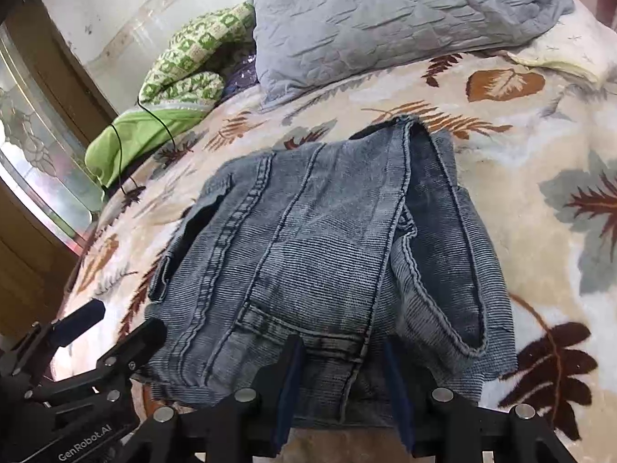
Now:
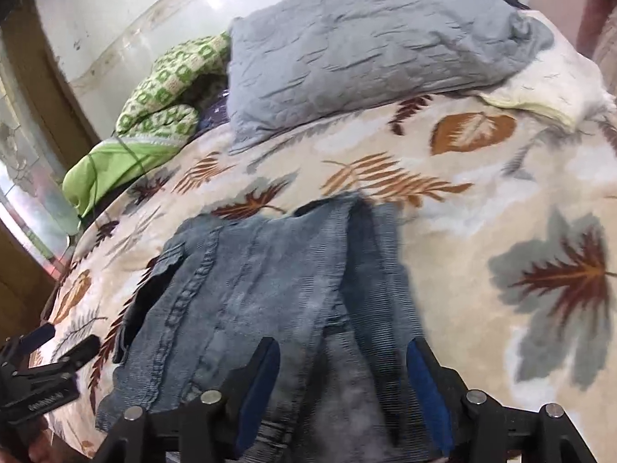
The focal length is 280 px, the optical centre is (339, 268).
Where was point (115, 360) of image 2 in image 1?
[153, 297]
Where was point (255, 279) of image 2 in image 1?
[317, 194]
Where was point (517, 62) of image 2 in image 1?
[541, 24]
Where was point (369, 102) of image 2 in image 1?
[399, 60]
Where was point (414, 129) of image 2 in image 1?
[448, 81]
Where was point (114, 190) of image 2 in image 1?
[139, 157]
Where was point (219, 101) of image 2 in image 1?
[244, 67]
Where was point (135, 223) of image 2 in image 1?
[164, 184]
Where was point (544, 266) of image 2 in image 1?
[589, 193]
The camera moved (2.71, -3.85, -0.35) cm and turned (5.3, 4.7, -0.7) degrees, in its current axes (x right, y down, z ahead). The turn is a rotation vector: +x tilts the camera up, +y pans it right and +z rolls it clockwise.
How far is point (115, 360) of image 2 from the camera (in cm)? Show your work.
Match in image 1: (153, 297)
Lens distortion: too large to triangulate
Depth by eye: about 15.7 cm
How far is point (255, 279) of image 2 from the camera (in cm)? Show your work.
Match in image 1: (317, 194)
Lens distortion: small
Without the rotation = (317, 194) rotated by (-5.3, -4.7, 0.7) degrees = (295, 220)
Shift in y = 220 - 279 = -59 px
Pixels from centre = 220 - 268 = -48 px
Depth = (focal length * move down - pixels from centre * move ahead) / shift = (280 * (-3.85) - (-48) * (-0.35)) / (-59) = (-1078 - 16.8) / (-59) = -1094.8 / (-59) = 18.6 cm
